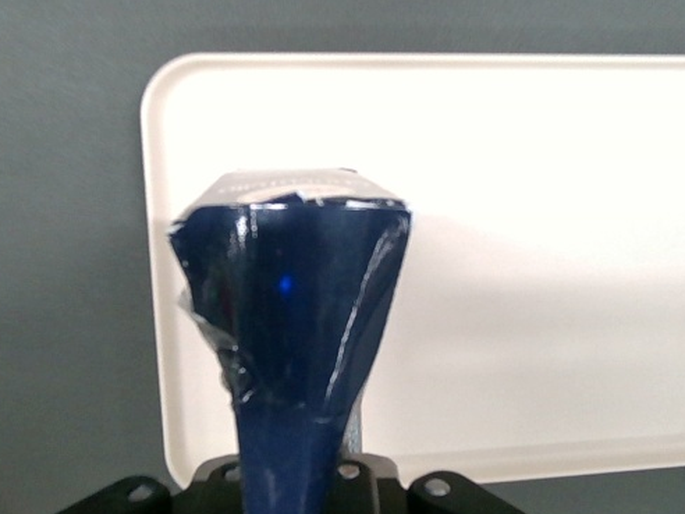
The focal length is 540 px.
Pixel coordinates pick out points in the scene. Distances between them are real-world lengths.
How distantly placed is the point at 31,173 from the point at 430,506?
231 mm

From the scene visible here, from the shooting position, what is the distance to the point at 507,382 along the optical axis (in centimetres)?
29.4

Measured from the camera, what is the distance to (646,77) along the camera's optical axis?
268 millimetres

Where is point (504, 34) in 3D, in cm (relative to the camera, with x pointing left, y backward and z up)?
(-7.7, -25.6, 10.6)

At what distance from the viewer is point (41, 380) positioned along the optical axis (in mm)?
263

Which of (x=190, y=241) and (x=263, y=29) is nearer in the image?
(x=190, y=241)

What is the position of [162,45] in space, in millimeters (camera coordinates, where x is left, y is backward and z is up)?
(81, -240, 95)

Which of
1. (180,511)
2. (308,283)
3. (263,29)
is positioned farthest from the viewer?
(263,29)

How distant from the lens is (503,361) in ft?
0.956

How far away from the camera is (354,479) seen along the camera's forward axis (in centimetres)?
11.3

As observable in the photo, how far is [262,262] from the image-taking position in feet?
0.244

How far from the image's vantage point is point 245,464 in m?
0.085

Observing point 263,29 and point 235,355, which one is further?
point 263,29

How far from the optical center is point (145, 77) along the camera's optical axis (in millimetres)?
242

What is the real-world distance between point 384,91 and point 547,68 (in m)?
0.082

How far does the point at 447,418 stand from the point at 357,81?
0.595 ft

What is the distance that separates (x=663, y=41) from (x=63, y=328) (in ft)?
1.071
